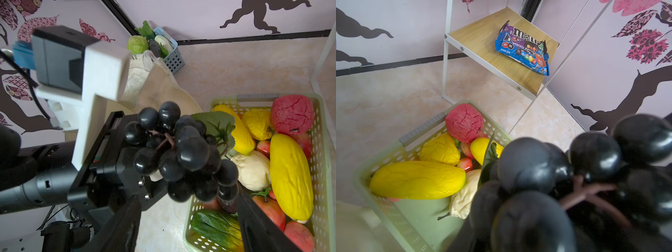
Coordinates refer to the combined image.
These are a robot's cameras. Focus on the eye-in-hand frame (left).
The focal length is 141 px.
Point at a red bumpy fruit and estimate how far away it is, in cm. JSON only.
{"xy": [292, 114], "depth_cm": 23.2}
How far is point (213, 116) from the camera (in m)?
0.155
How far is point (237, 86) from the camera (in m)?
0.422
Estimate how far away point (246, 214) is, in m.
0.080
